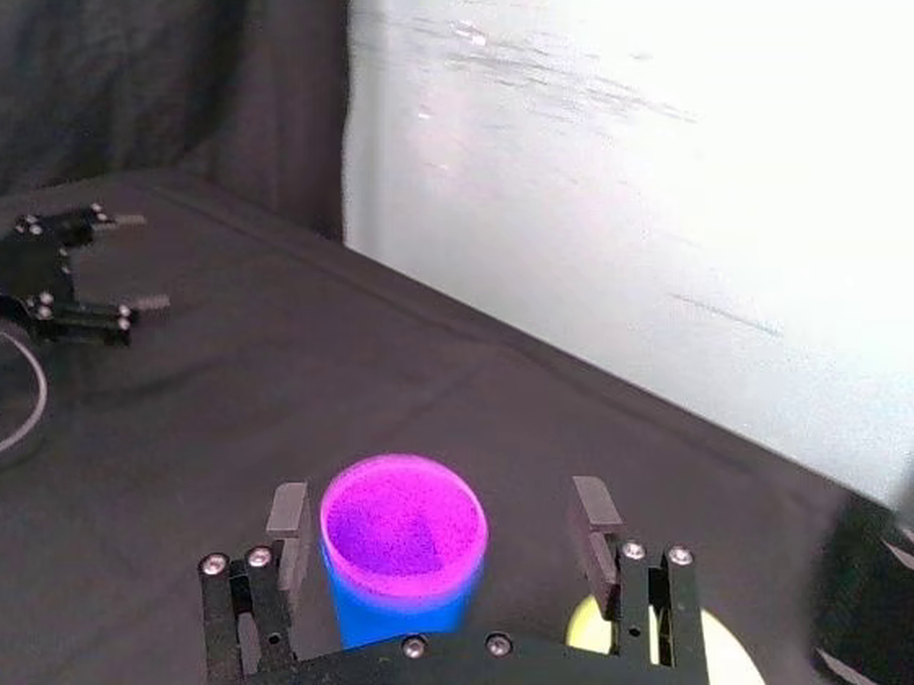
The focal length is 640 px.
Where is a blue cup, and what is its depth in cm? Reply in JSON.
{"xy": [401, 522], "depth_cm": 28.1}
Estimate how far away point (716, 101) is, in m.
0.620
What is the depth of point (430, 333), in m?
0.540
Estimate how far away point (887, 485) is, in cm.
62.6
